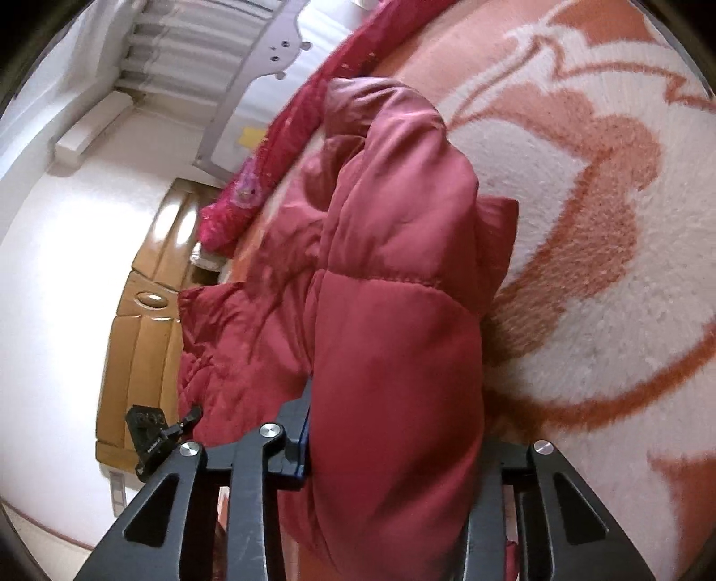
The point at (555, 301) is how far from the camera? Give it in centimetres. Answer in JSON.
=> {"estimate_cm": 13.6}
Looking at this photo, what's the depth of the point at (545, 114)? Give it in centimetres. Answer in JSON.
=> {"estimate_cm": 15.3}
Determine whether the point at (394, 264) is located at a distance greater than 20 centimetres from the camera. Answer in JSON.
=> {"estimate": false}
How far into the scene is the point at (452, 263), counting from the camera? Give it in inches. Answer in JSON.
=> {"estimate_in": 3.1}
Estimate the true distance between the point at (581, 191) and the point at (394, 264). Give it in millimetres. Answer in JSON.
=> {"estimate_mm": 156}
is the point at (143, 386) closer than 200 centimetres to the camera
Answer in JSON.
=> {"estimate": true}
